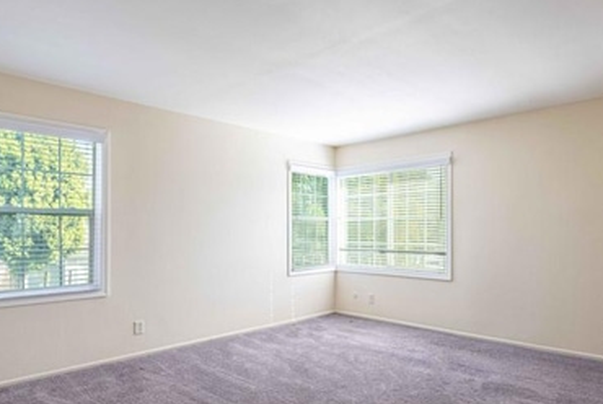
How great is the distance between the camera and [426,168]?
17.7 feet

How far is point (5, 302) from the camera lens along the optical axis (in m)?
3.73

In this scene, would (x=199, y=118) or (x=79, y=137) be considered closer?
(x=79, y=137)

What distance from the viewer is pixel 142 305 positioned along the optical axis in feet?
14.7

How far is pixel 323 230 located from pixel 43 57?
3.88m

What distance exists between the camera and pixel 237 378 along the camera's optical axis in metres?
3.64

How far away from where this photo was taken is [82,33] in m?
3.05

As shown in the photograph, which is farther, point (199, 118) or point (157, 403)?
point (199, 118)

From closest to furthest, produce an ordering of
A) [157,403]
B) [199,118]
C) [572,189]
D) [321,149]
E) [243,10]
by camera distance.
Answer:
[243,10] → [157,403] → [572,189] → [199,118] → [321,149]

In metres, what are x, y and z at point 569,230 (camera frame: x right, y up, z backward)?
(2.56, -0.27, -4.11)

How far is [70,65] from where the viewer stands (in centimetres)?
364

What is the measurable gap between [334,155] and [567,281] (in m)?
3.43

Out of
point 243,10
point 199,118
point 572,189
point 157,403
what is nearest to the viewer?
point 243,10

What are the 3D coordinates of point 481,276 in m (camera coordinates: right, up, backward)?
(1.97, -0.81, -4.76)

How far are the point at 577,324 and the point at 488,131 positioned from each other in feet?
7.10

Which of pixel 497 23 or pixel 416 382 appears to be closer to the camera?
pixel 497 23

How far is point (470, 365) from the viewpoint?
3.80 m

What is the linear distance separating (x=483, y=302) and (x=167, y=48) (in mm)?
3868

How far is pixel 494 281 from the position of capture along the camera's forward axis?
15.2 ft

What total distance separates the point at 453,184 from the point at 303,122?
184 cm

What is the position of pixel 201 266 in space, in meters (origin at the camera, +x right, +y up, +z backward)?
(-1.05, -0.70, -4.94)

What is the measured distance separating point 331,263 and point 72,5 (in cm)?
449

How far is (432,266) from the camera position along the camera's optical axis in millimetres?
5293
